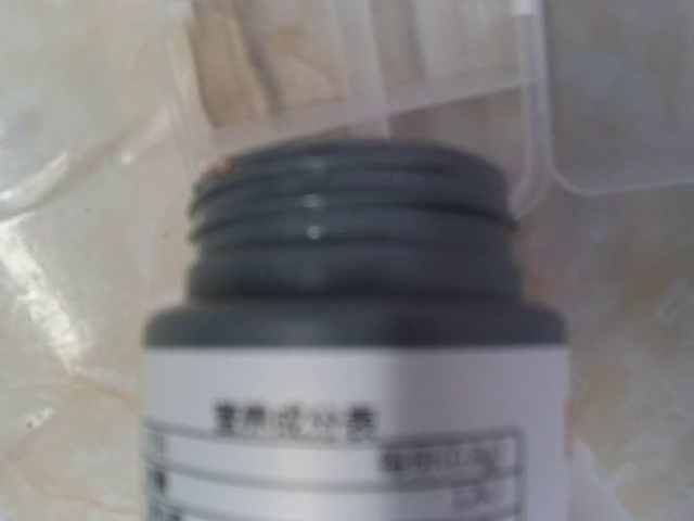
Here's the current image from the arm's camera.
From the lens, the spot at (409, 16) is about 10.4 centimetres away.
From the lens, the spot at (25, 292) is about 11.0 centimetres away.
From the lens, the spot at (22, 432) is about 12.4 centimetres away.
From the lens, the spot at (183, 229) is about 11.3 centimetres away.
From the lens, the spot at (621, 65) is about 11.8 centimetres away.
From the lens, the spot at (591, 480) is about 18.4 centimetres away.
